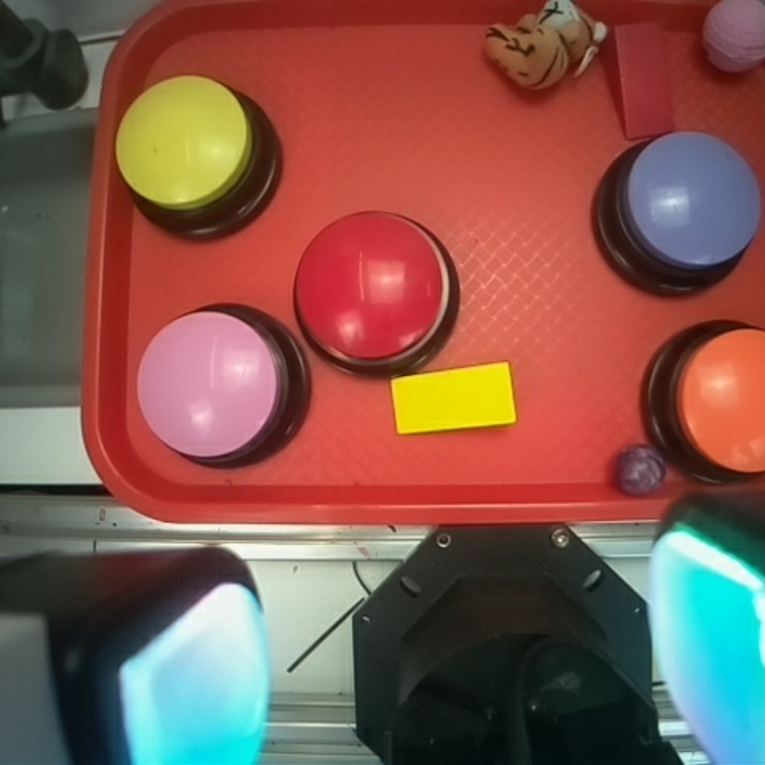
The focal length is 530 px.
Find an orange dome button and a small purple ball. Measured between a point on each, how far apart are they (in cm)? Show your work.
Orange dome button: at (746, 391), depth ≈ 25.3 cm
Small purple ball: at (639, 462), depth ≈ 26.5 cm
Offset across the image ≈ 6.1 cm
Depth offset = 26.5 - 25.3 = 1.2 cm
Straight-line distance = √(offset across the image² + depth offset²) = √(6.1² + 1.2²) = 6.2 cm
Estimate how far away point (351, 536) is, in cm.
28.6
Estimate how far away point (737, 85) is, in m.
0.301
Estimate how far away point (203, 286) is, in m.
0.291
